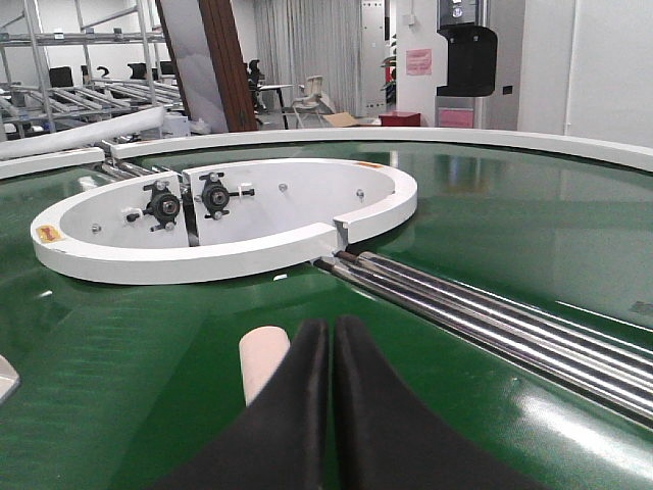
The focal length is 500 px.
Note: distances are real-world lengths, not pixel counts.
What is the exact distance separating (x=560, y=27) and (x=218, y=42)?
2.428 m

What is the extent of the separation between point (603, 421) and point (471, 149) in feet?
3.700

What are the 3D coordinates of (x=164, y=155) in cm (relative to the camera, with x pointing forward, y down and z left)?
(159.7, -22.7, 51.1)

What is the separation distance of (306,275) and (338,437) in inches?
20.95

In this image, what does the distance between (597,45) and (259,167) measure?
112.61 inches

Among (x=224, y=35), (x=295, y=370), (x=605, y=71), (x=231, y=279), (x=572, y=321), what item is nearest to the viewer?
(x=295, y=370)

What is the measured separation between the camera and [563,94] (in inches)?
134.92

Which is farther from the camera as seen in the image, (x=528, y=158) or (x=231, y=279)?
(x=528, y=158)

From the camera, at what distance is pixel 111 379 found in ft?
1.472

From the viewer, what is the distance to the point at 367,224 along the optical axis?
2.374 ft

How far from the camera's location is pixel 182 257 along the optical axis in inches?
24.15

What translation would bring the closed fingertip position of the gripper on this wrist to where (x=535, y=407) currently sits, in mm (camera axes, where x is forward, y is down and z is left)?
(264, 106, -157)

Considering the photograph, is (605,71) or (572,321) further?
(605,71)

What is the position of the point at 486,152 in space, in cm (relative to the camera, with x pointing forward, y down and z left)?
(135.2, -20.0, -42.4)

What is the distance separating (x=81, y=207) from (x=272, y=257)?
17.52 inches

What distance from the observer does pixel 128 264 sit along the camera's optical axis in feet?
2.027

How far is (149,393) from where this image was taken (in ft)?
1.402

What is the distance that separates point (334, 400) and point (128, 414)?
1.129 ft

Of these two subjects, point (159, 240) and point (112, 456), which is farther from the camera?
point (159, 240)

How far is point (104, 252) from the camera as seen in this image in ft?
2.110

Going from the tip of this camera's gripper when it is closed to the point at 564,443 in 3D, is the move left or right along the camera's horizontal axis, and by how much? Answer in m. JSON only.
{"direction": "right", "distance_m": 0.162}

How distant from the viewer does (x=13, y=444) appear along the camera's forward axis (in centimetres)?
37.5

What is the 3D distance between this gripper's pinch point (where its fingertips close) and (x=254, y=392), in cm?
23.0

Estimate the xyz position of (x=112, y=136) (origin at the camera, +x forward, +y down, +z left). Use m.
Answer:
(1.913, -0.344, 0.806)

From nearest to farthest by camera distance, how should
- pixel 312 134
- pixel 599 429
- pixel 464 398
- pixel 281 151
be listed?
pixel 599 429 → pixel 464 398 → pixel 281 151 → pixel 312 134

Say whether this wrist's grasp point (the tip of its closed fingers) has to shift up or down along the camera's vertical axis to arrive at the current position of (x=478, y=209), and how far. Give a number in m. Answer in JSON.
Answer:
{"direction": "up", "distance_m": 0.061}

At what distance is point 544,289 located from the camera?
57.2 centimetres
